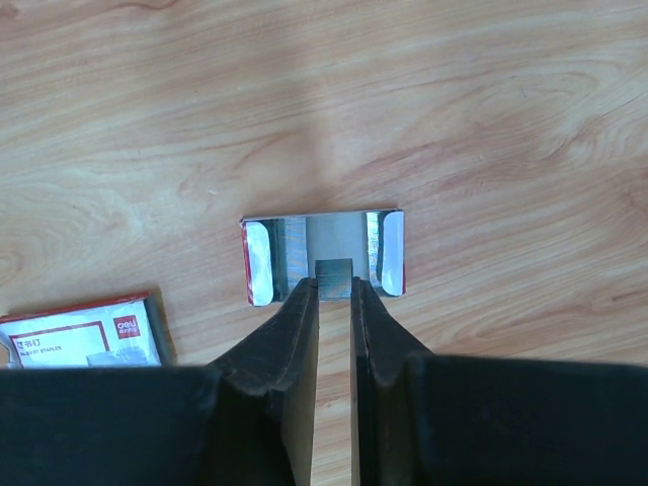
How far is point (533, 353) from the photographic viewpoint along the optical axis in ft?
0.691

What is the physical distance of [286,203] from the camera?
19.1 centimetres

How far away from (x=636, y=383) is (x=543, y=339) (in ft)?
0.652

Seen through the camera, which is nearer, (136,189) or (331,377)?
(136,189)

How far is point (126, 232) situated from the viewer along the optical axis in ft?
0.633

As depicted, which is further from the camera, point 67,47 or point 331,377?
point 331,377

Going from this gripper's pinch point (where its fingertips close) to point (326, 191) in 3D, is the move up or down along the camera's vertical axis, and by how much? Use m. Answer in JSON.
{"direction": "up", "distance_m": 0.040}

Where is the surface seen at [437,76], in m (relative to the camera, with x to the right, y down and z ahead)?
(0.048, -0.070, 0.180)

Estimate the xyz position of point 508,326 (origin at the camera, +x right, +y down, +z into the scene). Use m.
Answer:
(0.089, 0.040, 0.207)

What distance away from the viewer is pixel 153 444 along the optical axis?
3.1 cm

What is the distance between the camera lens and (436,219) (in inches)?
7.65

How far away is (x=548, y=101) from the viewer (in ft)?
0.602

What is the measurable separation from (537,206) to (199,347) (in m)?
0.169

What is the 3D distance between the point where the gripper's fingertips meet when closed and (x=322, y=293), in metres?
0.047

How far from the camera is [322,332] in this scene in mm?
206

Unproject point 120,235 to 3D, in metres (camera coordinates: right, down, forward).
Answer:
(-0.090, -0.003, 0.193)

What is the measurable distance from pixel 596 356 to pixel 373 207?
0.137 m

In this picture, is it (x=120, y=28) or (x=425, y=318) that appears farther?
(x=425, y=318)

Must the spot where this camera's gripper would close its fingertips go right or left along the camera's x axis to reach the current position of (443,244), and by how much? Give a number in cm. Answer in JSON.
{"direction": "right", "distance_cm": 5.8}

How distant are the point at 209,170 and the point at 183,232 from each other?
3.0 cm

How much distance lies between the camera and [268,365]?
7.8 cm

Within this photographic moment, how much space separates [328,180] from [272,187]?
2.4 cm

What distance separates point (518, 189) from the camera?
192 millimetres

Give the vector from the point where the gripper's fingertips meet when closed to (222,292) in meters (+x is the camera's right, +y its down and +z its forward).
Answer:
(-0.044, 0.005, 0.051)

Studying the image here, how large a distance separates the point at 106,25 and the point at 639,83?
224mm
